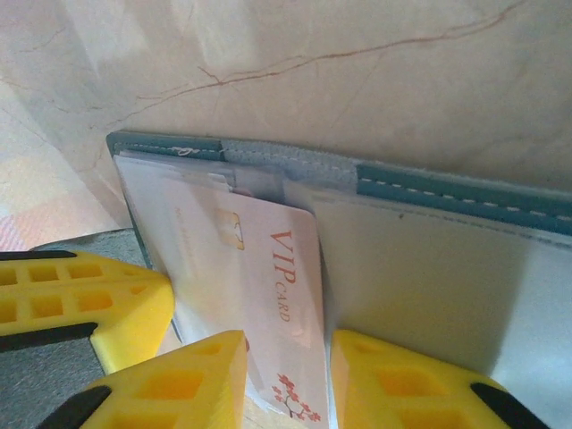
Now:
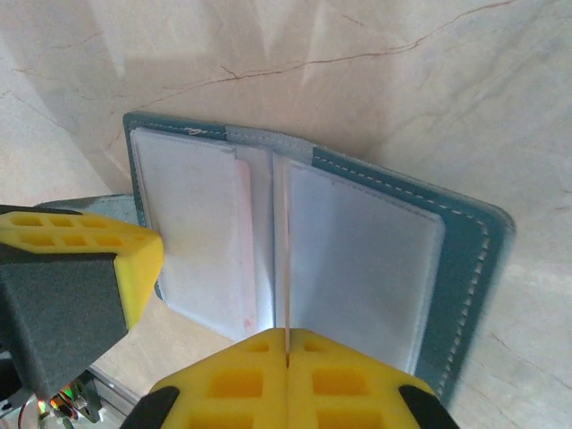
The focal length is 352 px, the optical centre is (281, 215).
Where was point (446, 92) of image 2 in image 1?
[557, 101]
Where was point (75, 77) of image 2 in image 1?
[48, 85]
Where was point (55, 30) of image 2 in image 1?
[19, 30]
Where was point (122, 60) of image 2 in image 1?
[89, 63]
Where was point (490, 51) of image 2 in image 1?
out of view
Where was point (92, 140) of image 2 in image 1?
[78, 158]
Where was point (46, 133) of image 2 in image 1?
[35, 148]
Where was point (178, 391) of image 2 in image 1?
on the gripper
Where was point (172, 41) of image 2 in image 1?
[138, 36]
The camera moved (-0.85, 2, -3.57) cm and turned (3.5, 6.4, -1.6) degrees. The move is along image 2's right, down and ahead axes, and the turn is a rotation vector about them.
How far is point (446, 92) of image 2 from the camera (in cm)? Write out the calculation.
In image 1: (557, 101)
Lens distortion: small
Without the rotation = (557, 101) rotated by (-3.5, -6.4, 1.6) degrees = (497, 138)
Shift in x = 497 - 446 = 51 px
Pixels from centre = 497 - 281 = 216 px
Depth = (focal length · move right - pixels from centre · move ahead) / shift = (352 · (-0.85) - 216 · (-3.57)) / 51 = (-299.2 - (-771.12)) / 51 = 471.92 / 51 = 9.3 cm
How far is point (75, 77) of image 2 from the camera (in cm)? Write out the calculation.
In image 1: (48, 85)
Lens distortion: small
Without the rotation = (48, 85) rotated by (-3.5, -6.4, 1.6) degrees = (-3, 92)
Shift in x = -3 - 75 = -78 px
Pixels from centre = -3 - 281 = -284 px
Depth = (focal length · move right - pixels from centre · move ahead) / shift = (352 · (-0.85) - (-284) · (-3.57)) / (-78) = (-299.2 - 1013.88) / (-78) = -1313.08 / (-78) = 16.8 cm
